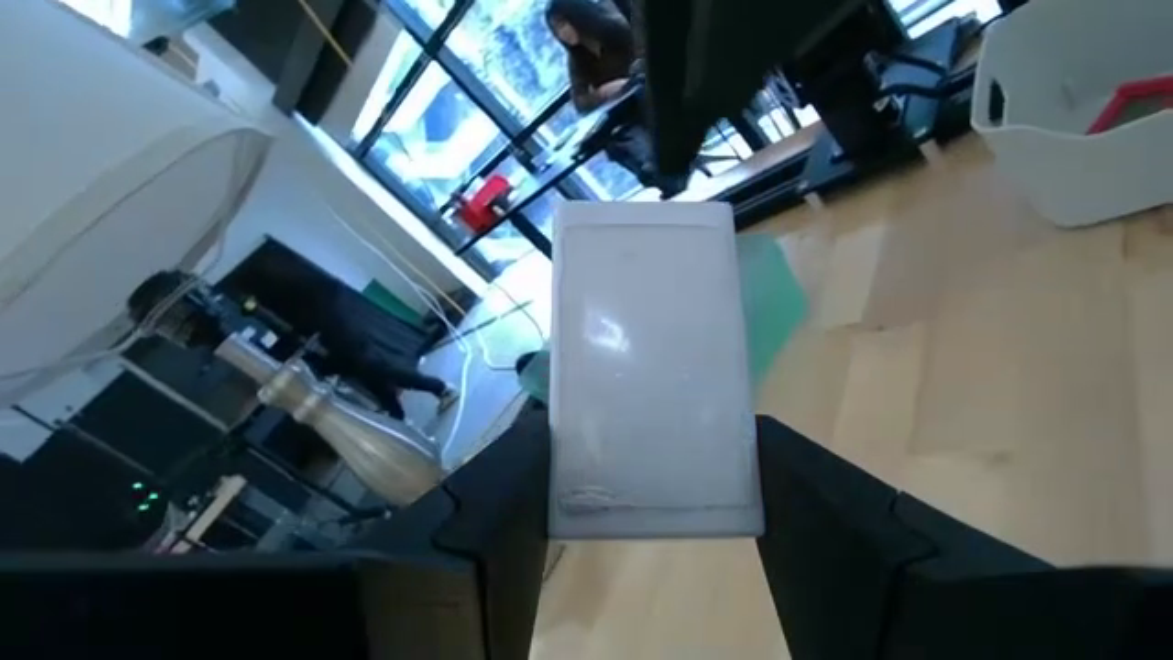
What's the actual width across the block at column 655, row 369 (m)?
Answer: roughly 0.034 meters
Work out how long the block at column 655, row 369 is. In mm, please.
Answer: roughly 61 millimeters
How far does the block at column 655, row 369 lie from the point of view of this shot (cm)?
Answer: roughly 10.1 centimeters
